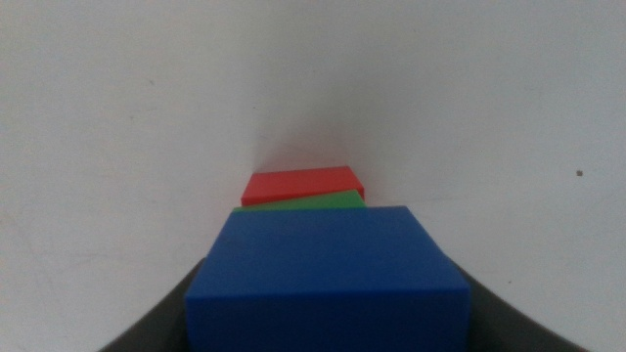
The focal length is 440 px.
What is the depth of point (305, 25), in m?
0.220
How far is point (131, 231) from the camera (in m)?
0.228
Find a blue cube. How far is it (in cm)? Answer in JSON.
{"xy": [331, 279], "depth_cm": 10.4}
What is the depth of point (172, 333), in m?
0.082
